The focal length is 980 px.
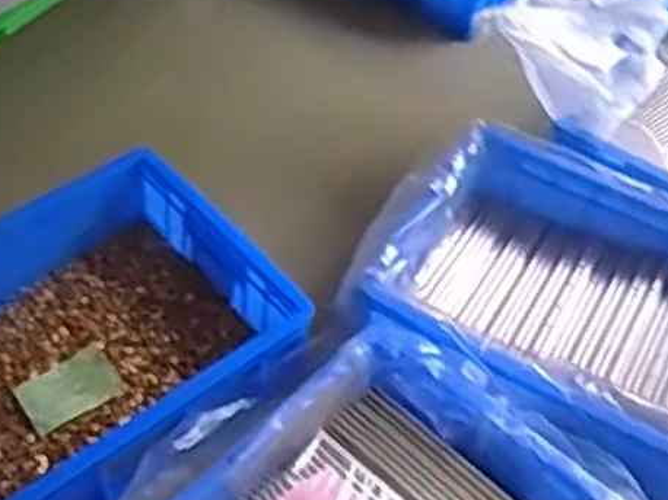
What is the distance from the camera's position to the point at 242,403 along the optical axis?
94.7 cm

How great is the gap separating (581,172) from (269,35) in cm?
49.8

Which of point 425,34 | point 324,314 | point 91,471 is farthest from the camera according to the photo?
point 425,34

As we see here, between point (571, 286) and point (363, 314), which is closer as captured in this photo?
point (363, 314)

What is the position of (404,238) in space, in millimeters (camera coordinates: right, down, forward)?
(72, -13, 1013)

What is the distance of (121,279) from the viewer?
1045 millimetres

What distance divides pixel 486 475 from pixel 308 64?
69.0 cm

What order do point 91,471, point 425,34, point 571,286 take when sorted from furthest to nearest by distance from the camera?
point 425,34 > point 571,286 > point 91,471

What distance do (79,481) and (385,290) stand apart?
1.095 ft

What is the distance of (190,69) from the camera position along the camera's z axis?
1366 millimetres

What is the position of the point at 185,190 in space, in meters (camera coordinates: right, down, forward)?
(-0.163, -0.066, 1.072)

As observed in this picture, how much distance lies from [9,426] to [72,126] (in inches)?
20.68

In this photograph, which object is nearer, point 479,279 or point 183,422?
point 183,422

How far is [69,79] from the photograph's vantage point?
4.283 feet

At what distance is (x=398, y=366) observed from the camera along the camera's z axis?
0.926 m

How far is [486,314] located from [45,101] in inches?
25.69

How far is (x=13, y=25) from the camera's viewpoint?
1.140 meters

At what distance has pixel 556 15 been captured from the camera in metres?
1.183

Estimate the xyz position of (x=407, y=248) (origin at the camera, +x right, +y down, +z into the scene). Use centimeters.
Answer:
(7.6, -0.3, 102.4)

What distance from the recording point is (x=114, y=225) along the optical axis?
3.533 ft

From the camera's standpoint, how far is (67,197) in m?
1.021

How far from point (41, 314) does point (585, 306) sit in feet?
1.883
